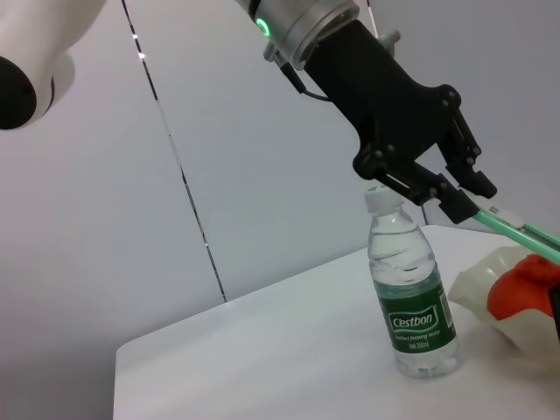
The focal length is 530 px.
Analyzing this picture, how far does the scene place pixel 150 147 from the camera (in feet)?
2.782

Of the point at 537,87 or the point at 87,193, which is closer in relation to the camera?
the point at 537,87

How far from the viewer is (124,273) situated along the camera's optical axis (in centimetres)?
85.5

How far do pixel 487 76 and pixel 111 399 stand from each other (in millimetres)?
751

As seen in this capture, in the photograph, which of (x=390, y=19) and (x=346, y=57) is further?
(x=390, y=19)

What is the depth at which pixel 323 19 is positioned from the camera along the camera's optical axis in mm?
355

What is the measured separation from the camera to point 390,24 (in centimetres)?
88.2

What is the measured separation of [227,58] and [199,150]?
0.156 meters

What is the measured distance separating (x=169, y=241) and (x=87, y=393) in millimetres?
270

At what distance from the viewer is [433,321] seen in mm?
465

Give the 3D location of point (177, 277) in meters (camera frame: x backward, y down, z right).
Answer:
(-0.883, 0.111, -0.181)

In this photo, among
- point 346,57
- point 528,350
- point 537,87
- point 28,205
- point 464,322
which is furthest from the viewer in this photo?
point 28,205

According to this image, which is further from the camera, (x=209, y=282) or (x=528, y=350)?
(x=209, y=282)

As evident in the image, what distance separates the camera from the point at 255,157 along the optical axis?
896 mm

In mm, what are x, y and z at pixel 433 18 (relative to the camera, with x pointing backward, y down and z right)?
(-780, -281, 215)

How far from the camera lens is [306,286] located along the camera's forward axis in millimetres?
846

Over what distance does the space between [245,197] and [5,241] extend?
37.0 centimetres

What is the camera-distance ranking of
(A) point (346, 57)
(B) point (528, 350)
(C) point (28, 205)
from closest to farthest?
(A) point (346, 57) < (B) point (528, 350) < (C) point (28, 205)

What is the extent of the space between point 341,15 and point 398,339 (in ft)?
0.928

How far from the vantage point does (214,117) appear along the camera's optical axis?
870 mm

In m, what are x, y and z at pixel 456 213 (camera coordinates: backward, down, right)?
(-0.383, 0.001, 0.122)

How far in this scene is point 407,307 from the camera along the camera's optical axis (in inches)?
18.27

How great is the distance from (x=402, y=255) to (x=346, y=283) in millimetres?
349
